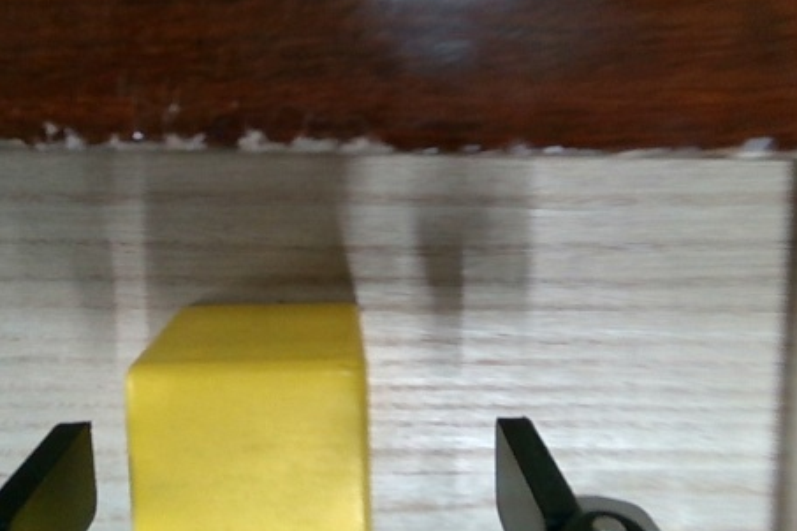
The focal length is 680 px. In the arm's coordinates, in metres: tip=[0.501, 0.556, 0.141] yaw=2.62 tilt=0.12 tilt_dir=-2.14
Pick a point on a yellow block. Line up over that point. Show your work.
Yellow block: at (248, 392)
Spot straight below the gripper: (295, 431)
Offset right in the picture ≈ -0.009 m
Offset up in the picture ≈ 0.017 m
Picture right, in the arm's axes = (cos(yaw), sin(yaw)) = (cos(2.62), sin(2.62)) = (-0.867, 0.498)
Picture up, in the arm's axes = (-sin(yaw), cos(yaw)) = (-0.498, -0.867)
Move = offset right · picture right + offset up · picture up = -0.009 · (-0.867, 0.498) + 0.017 · (-0.498, -0.867) = (-0.001, -0.019) m
Goal = tip + move = (0.501, 0.556) + (-0.001, -0.019) = (0.500, 0.537) m
Distance to move = √((-0.001)² + (-0.019)²) = 0.019 m
Already lined up (within 0.02 m)? 0.019 < 0.02, so yes
